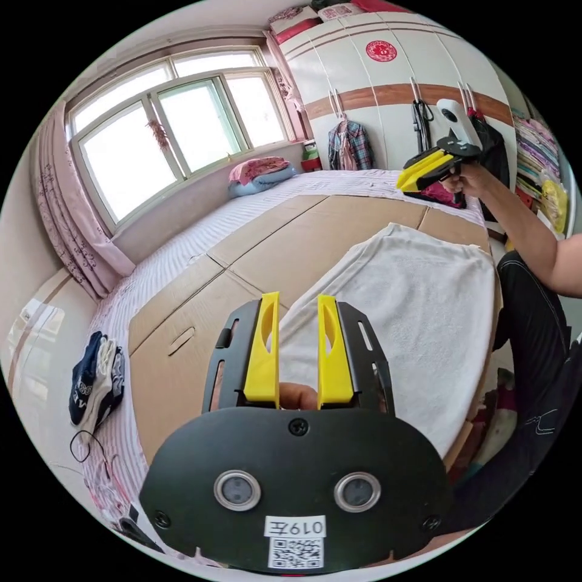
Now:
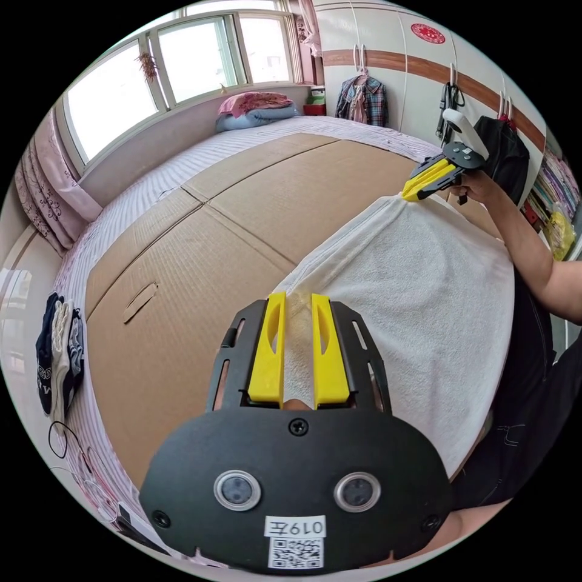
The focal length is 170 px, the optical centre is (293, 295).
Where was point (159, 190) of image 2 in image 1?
[187, 255]
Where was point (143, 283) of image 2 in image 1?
[183, 327]
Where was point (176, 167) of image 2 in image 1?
[199, 233]
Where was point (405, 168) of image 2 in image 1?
[385, 208]
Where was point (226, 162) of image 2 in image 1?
[241, 231]
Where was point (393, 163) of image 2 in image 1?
[373, 208]
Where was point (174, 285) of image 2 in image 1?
[208, 329]
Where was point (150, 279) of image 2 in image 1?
[188, 324]
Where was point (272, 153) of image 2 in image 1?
[276, 220]
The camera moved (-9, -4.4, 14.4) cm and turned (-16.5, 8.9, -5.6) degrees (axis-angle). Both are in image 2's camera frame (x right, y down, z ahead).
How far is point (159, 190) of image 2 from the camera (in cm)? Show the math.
Match in image 1: (187, 255)
Lens distortion: too large to triangulate
Depth by eye: about 81.5 cm
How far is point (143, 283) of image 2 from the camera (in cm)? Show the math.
Match in image 1: (183, 327)
Lens distortion: too large to triangulate
Depth by eye: about 39.4 cm
